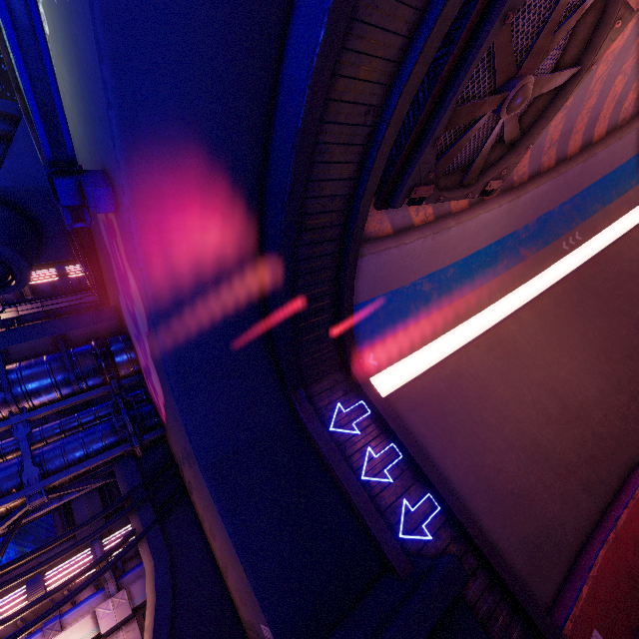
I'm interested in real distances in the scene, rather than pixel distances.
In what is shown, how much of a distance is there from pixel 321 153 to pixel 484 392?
9763 millimetres

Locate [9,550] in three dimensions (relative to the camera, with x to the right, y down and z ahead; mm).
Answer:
(-10772, 8031, 11102)

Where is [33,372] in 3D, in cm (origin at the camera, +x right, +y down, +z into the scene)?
(-887, 166, 991)

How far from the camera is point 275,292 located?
24.3 feet

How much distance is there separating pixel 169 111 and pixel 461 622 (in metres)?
10.6

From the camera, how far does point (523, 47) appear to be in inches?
277

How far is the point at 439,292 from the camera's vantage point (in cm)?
1245

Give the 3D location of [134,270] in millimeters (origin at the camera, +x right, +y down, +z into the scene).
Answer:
(-3639, -971, 6277)

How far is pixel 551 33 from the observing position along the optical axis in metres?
6.64

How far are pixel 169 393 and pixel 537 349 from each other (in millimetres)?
13511

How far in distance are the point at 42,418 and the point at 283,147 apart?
1495 centimetres

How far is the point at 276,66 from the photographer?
16.8 feet

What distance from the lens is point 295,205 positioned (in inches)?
248

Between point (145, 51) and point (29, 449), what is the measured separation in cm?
1056

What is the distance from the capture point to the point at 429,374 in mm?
11281

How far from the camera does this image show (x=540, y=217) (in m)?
14.7

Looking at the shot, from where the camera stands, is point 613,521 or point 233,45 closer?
point 233,45

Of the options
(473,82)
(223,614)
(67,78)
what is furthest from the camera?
(223,614)

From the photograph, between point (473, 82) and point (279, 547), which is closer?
point (279, 547)

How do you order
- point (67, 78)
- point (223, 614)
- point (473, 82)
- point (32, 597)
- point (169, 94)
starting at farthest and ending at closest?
point (32, 597) → point (223, 614) → point (473, 82) → point (67, 78) → point (169, 94)

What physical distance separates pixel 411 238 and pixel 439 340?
14.7 feet

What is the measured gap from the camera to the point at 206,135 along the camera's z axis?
17.2 feet

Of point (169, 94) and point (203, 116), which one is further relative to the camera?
point (203, 116)
